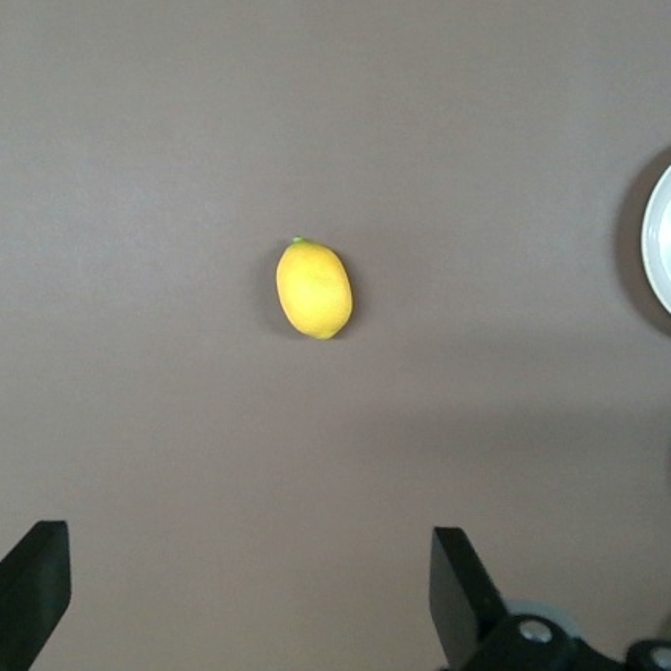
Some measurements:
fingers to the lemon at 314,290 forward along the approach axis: 14 in
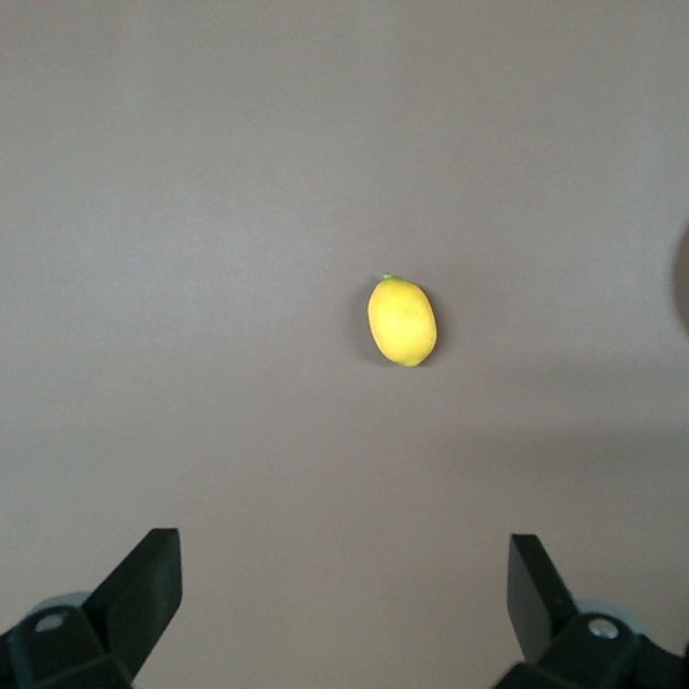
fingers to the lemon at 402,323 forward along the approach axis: 14 in
